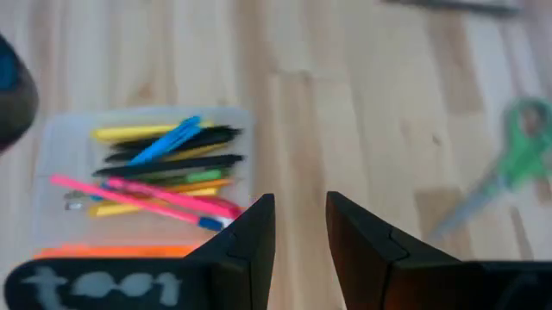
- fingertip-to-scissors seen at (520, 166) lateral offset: 23 centimeters right
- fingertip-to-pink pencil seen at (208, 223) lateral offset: 8 centimeters left
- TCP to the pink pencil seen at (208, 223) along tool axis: 14 centimeters
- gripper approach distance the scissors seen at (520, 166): 16 centimeters
